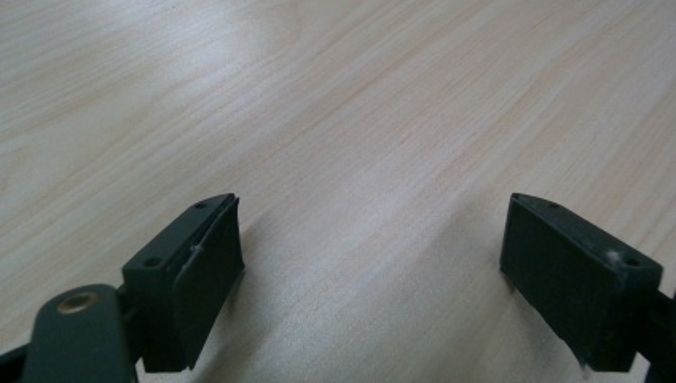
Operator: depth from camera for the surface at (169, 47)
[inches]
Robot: 5.9
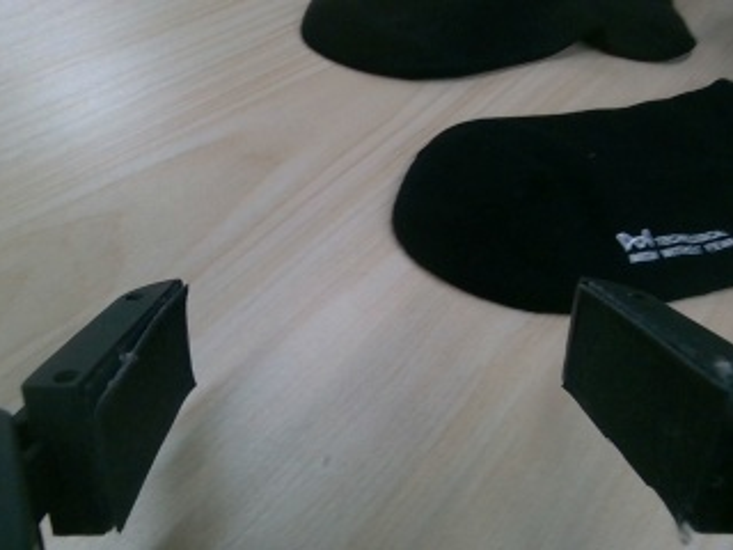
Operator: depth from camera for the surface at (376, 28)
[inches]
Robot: 8.2
